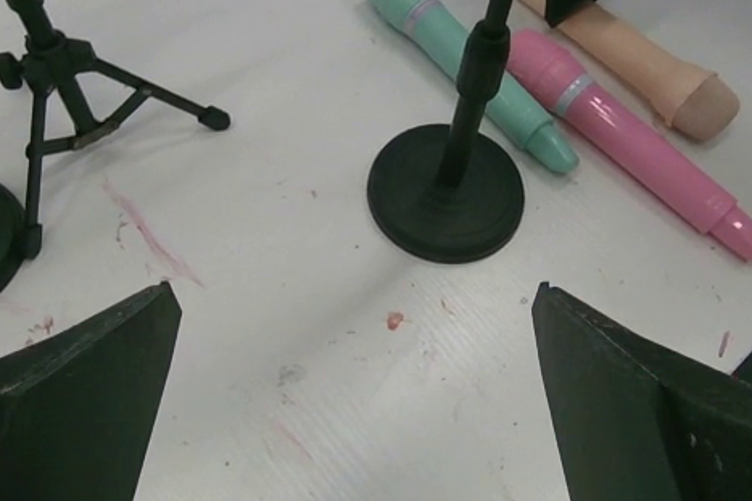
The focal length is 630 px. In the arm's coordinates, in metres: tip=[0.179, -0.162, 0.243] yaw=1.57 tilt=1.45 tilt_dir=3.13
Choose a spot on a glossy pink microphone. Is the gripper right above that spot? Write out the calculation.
Glossy pink microphone: at (543, 66)
Going straight down, the gripper lands at: (334, 487)
Offset right in the picture ≈ 0.145 m
Offset up in the picture ≈ 0.286 m
Picture right, in the arm's axes = (cos(yaw), sin(yaw)) = (cos(1.57), sin(1.57)) = (0.001, 1.000)
Picture up, in the arm's axes = (-sin(yaw), cos(yaw)) = (-1.000, 0.001)
Move = offset right × picture right + offset up × picture up = 0.145 × (0.001, 1.000) + 0.286 × (-1.000, 0.001) = (-0.286, 0.145) m
New position = tip + move = (0.179, -0.162) + (-0.286, 0.145) = (-0.107, -0.017) m
Distance to move = √((-0.286)² + 0.145²) = 0.321 m
Lined up (within 0.02 m)? 0.321 ≥ 0.02, so no
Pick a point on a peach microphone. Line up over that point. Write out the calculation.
Peach microphone: at (686, 94)
Going straight down, the gripper lands at: (334, 487)
Offset right in the picture ≈ 0.244 m
Offset up in the picture ≈ 0.258 m
Picture right, in the arm's axes = (cos(yaw), sin(yaw)) = (cos(1.57), sin(1.57)) = (0.001, 1.000)
Picture up, in the arm's axes = (-sin(yaw), cos(yaw)) = (-1.000, 0.001)
Move = offset right × picture right + offset up × picture up = 0.244 × (0.001, 1.000) + 0.258 × (-1.000, 0.001) = (-0.258, 0.244) m
New position = tip + move = (0.179, -0.162) + (-0.258, 0.244) = (-0.079, 0.082) m
Distance to move = √((-0.258)² + 0.244²) = 0.355 m
Lined up before moving (within 0.02 m)? 0.355 ≥ 0.02, so no
